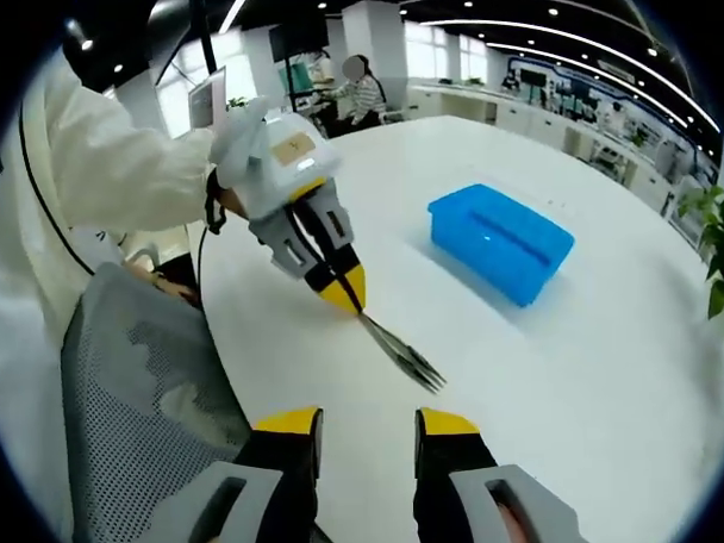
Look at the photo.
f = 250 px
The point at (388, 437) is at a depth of 0.170m.
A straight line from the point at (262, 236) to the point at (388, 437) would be 0.194m long.
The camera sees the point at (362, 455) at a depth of 0.161m.
